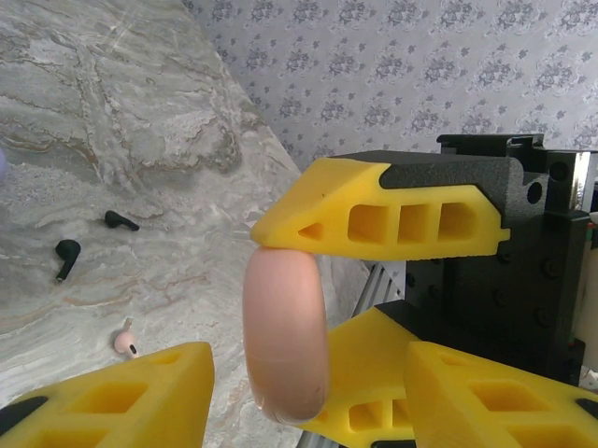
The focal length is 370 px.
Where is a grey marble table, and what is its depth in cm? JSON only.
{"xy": [112, 112], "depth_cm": 40.0}
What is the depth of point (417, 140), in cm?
68.7
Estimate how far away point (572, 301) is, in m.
0.103
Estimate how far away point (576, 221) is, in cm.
9.7
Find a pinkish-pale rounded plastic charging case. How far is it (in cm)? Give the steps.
Location: (286, 336)
Edge pixels: (278, 250), (292, 422)
Size in pixels = sqrt((292 - 278)^2 + (422 - 250)^2) = 173 px
Real size: about 4.3 cm
Distance from the camera = focal length * real size / size in pixels = 370 * 4.3 / 173 = 9.2 cm
